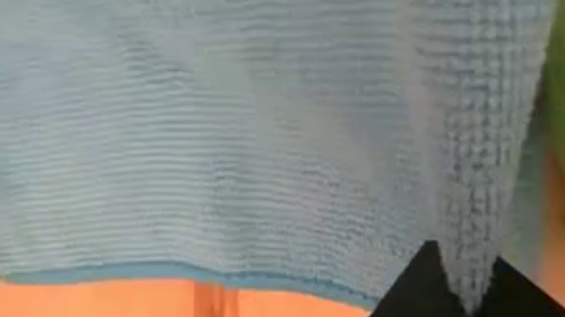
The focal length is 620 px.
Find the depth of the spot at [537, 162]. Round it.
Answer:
12 cm
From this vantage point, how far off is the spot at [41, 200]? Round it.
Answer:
17 cm
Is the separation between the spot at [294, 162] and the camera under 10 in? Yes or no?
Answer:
Yes
